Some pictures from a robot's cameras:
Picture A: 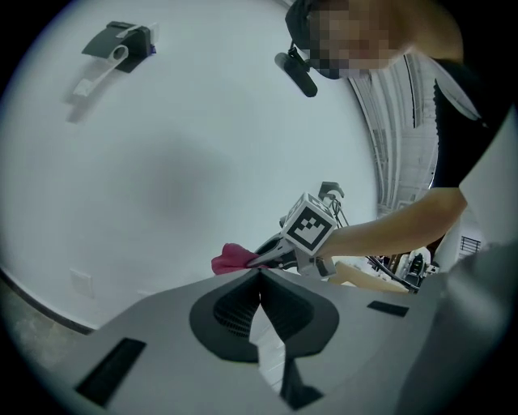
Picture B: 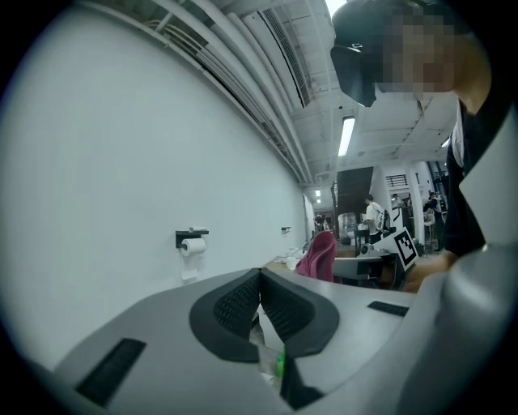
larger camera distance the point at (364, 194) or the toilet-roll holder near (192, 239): the point at (364, 194)
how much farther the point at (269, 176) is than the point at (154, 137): 135.4 centimetres
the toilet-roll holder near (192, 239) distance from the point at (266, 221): 107.0 centimetres
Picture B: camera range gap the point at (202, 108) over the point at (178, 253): 23.3 centimetres
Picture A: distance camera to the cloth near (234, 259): 25.9 centimetres
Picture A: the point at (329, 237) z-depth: 18.7 centimetres
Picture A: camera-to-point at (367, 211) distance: 169.2 centimetres
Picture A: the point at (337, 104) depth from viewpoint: 71.8 centimetres
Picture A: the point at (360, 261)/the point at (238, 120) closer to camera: the point at (238, 120)
